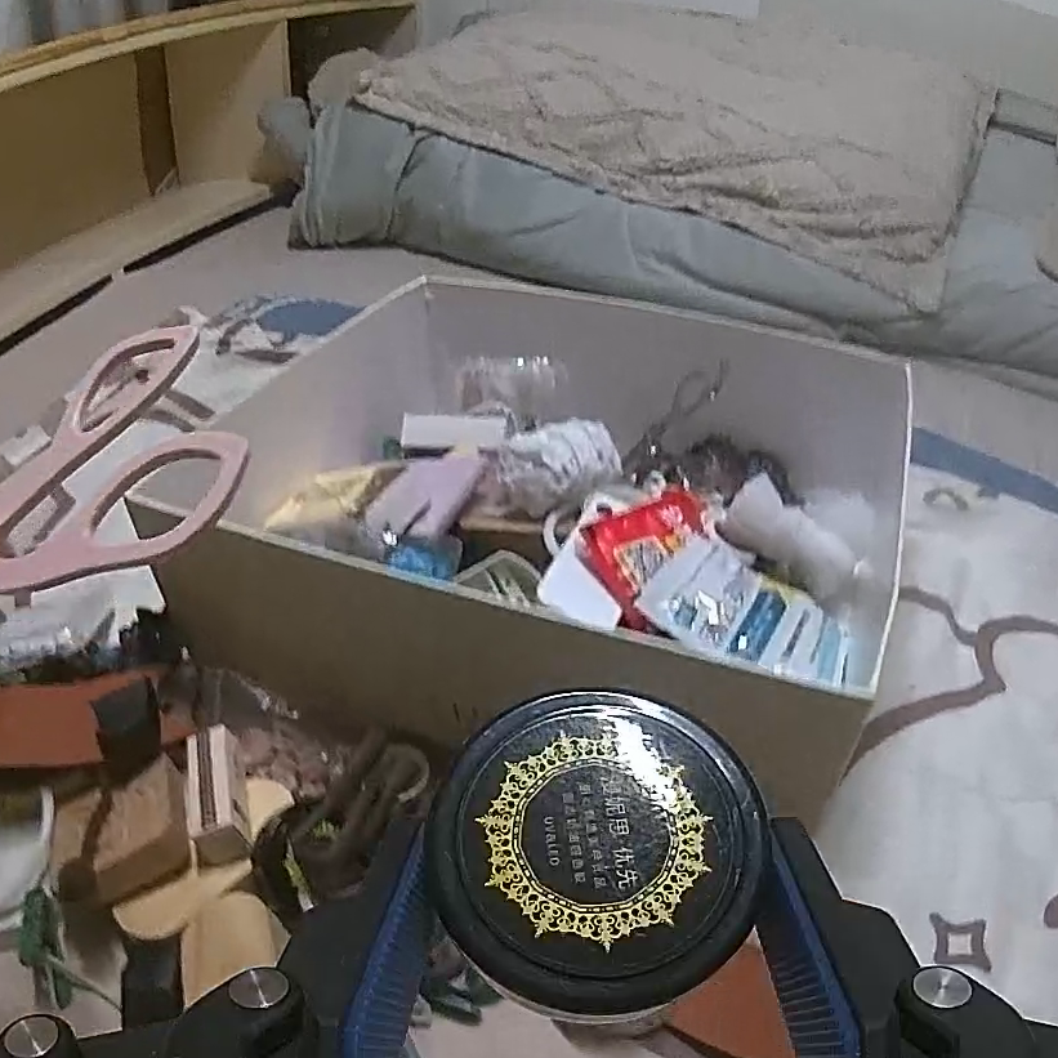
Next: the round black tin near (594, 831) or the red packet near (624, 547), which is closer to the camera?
the round black tin
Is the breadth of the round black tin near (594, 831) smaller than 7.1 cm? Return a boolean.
true
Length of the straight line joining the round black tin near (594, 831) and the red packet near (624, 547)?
26.9 cm
